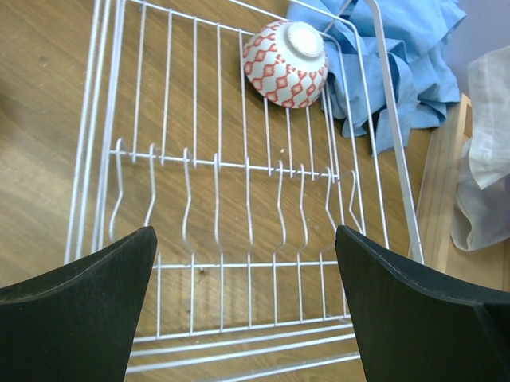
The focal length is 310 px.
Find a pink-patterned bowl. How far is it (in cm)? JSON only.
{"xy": [284, 57], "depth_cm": 35.9}
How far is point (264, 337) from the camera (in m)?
0.334
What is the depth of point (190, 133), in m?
0.359
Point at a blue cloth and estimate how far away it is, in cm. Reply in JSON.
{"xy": [418, 27], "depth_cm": 42.9}
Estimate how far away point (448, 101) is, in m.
0.524
